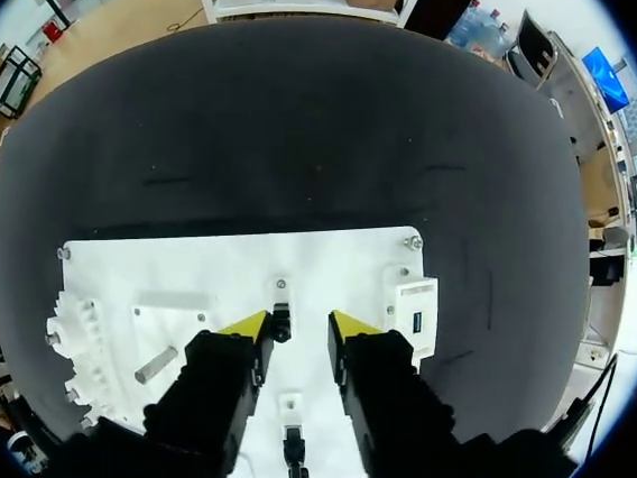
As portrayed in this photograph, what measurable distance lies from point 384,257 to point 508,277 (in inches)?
5.48

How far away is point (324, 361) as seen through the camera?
0.446 feet

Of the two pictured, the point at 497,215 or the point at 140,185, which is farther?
the point at 497,215

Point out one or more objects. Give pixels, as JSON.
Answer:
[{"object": "USB connector", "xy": [280, 323]}]

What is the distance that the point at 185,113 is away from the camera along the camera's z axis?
0.142 m

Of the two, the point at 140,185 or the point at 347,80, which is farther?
the point at 347,80

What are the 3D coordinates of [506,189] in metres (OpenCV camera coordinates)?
(0.181, -0.045, 0.171)

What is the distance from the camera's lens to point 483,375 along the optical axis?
6.19 inches

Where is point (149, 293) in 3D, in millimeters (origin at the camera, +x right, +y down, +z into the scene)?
(-111, 37, 125)

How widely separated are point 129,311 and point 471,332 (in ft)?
0.861

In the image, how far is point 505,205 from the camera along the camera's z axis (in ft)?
0.556

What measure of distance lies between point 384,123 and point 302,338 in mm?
160

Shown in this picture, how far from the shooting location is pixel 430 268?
0.155m

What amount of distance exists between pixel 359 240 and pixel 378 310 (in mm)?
46

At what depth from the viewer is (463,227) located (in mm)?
161

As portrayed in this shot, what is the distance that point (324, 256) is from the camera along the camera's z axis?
0.140 m

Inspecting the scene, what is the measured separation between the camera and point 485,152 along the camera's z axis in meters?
0.171
